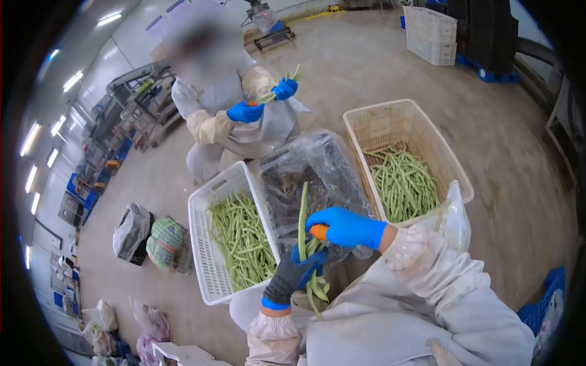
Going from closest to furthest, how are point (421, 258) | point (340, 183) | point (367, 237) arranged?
point (421, 258) < point (367, 237) < point (340, 183)

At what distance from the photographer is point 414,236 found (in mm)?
259

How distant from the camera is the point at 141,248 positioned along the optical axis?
1366 millimetres

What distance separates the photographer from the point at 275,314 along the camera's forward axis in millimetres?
294

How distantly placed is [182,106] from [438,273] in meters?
1.036

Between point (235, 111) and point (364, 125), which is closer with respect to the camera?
point (235, 111)

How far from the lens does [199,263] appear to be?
2.392 ft

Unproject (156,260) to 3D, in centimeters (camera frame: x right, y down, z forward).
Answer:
(-100.2, 45.3, 90.9)

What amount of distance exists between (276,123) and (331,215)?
75.3cm

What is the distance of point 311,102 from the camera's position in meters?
1.576

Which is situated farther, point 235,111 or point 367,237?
point 235,111

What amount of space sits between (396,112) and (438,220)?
0.740 metres

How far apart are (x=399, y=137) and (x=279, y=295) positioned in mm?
1129

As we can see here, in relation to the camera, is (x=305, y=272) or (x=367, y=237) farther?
(x=305, y=272)

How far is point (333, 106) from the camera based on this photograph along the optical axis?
1.523 meters

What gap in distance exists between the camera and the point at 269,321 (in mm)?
285

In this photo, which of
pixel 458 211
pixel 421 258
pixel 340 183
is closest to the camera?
pixel 421 258

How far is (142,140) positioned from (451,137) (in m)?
4.798

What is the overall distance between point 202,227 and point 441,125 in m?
1.839

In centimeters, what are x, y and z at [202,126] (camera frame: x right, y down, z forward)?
(-46.2, -29.7, 71.4)

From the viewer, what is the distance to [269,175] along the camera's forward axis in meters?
0.854

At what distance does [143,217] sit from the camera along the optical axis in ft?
4.144

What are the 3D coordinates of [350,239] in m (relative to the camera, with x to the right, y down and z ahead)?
(0.074, 0.077, 0.300)
